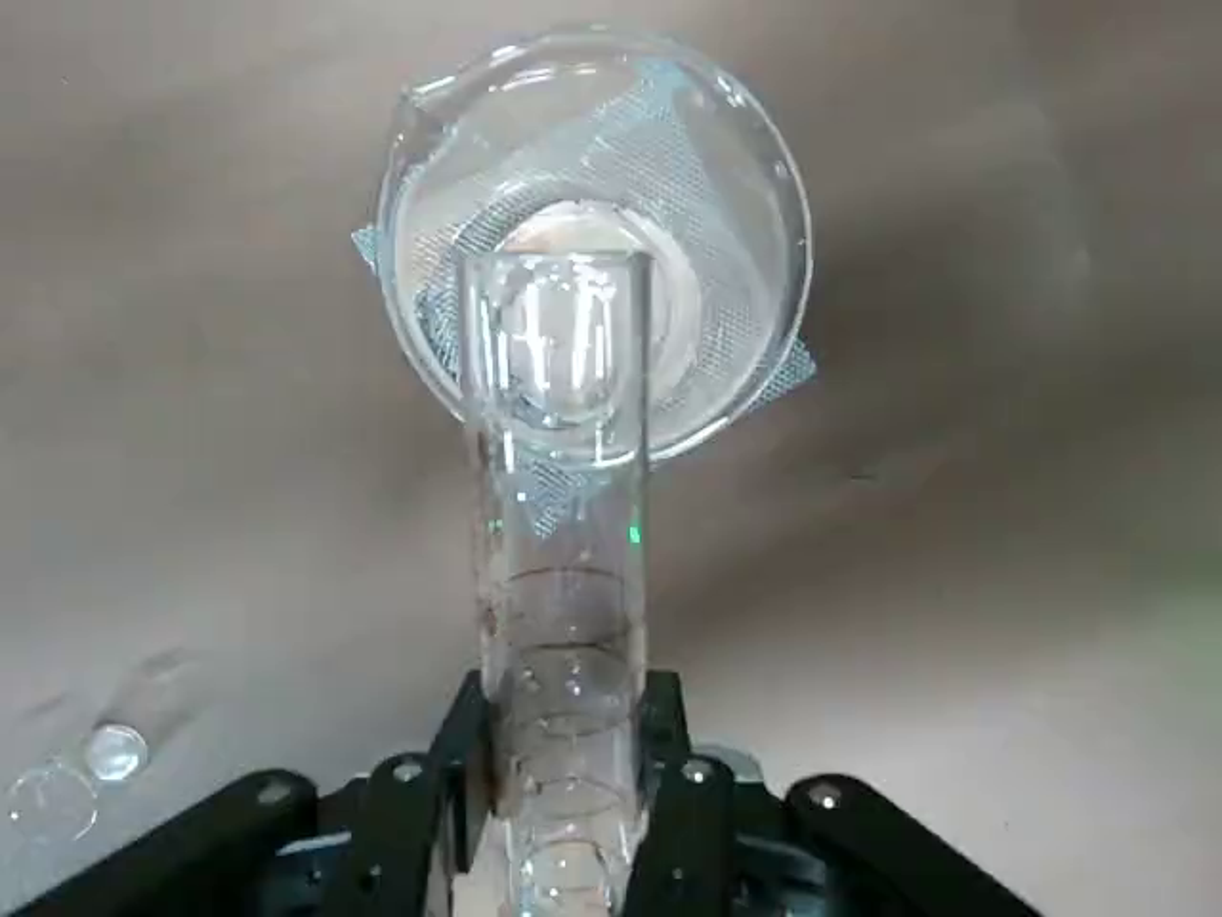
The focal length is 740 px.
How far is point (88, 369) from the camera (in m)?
0.38
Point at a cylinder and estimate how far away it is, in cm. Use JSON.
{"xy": [554, 323], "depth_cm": 11.8}
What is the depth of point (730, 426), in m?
0.41
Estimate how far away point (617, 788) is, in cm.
13.7
